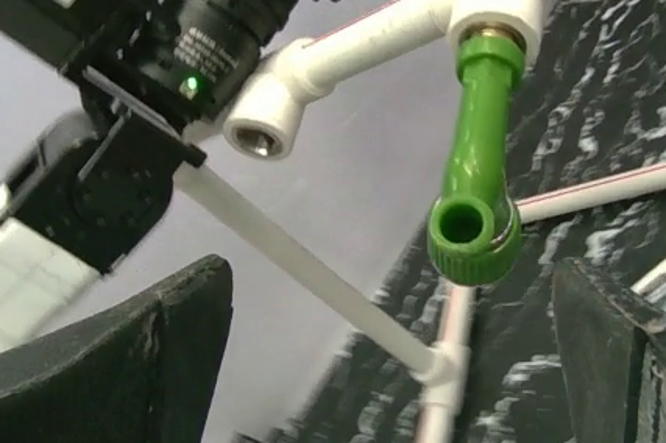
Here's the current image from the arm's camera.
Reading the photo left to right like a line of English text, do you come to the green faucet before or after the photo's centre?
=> After
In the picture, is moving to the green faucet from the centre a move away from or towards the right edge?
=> Towards
